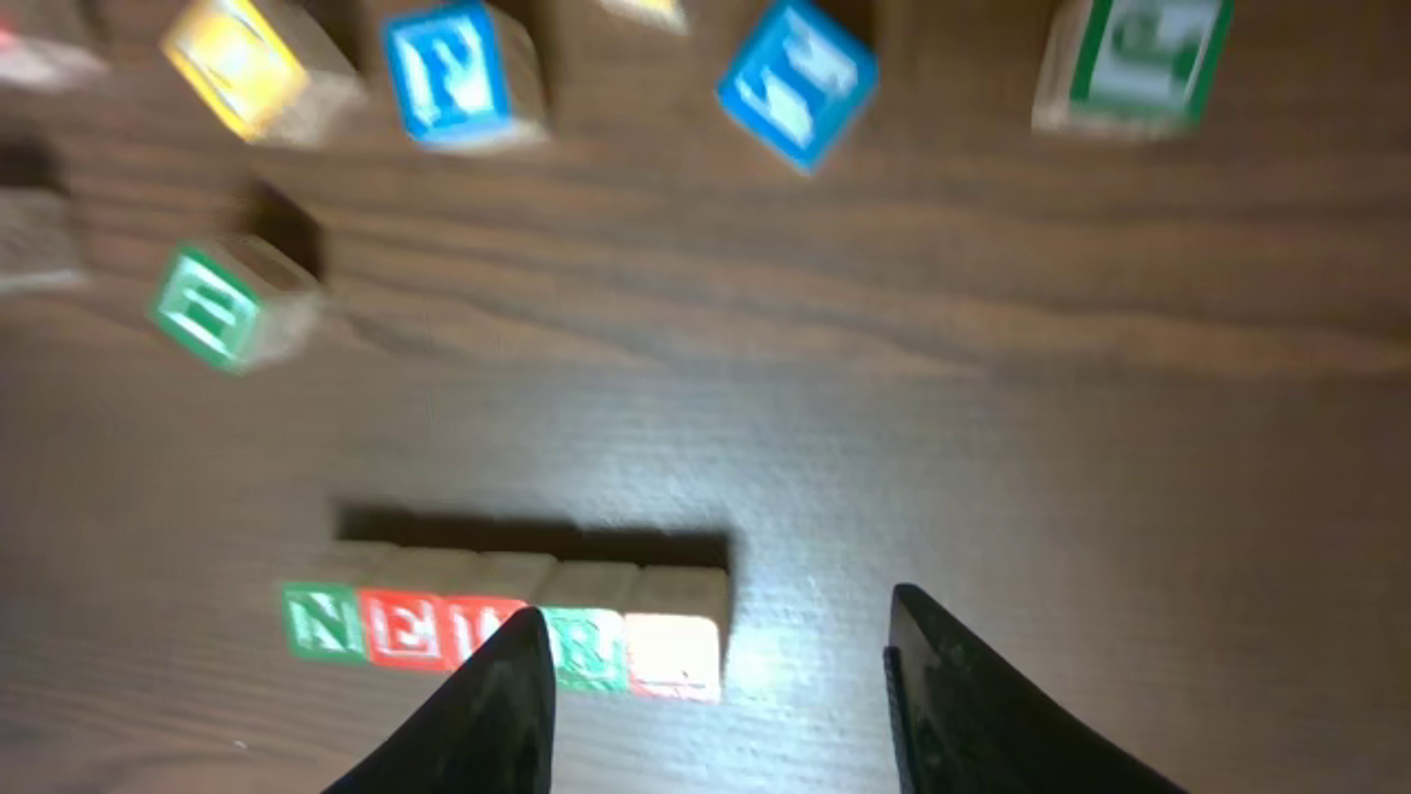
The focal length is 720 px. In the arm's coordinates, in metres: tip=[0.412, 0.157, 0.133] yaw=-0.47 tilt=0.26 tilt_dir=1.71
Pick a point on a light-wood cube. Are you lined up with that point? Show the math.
Light-wood cube: at (237, 307)
Where the gripper would land: (767, 412)
Gap right in the picture: about -0.159 m
Gap up in the picture: about 0.034 m
Picture right, in the arm's axes = (cos(yaw), sin(yaw)) = (cos(-0.47), sin(-0.47)) = (0.892, -0.453)
Picture up, in the arm's axes = (-sin(yaw), cos(yaw)) = (0.453, 0.892)
Move = gap right * picture right + gap up * picture up = -0.159 * (0.892, -0.453) + 0.034 * (0.453, 0.892) = (-0.126, 0.102) m
Target = tip + move = (0.412, 0.157) + (-0.126, 0.102) = (0.286, 0.259) m
Distance to move = sqrt((-0.126)^2 + 0.102^2) = 0.162 m
Lined up (within 0.02 m)? 0.162 >= 0.02, so no
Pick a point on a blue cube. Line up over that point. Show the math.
Blue cube: at (801, 78)
Where the gripper would land: (767, 412)
Gap right in the picture: about 0.008 m
Gap up in the picture: about 0.094 m
Picture right, in the arm's axes = (cos(yaw), sin(yaw)) = (cos(-0.47), sin(-0.47)) = (0.892, -0.453)
Picture up, in the arm's axes = (-sin(yaw), cos(yaw)) = (0.453, 0.892)
Move = gap right * picture right + gap up * picture up = 0.008 * (0.892, -0.453) + 0.094 * (0.453, 0.892) = (0.050, 0.080) m
Target = tip + move = (0.412, 0.157) + (0.050, 0.080) = (0.462, 0.237) m
Distance to move = sqrt(0.050^2 + 0.080^2) = 0.094 m
Lined up before the move (within 0.02 m)? 0.094 >= 0.02, so no
